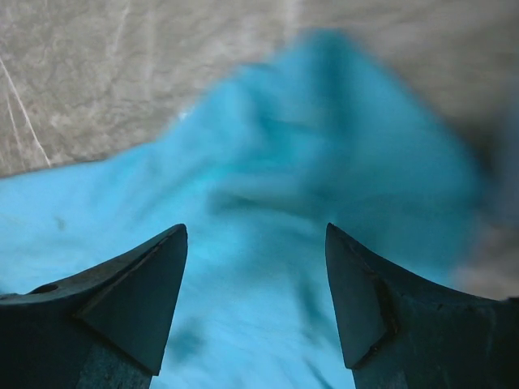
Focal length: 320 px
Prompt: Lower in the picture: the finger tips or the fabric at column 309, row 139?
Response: The finger tips.

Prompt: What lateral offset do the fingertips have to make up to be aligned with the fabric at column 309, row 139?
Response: 25 mm right.

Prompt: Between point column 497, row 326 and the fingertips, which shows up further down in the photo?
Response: Point column 497, row 326.

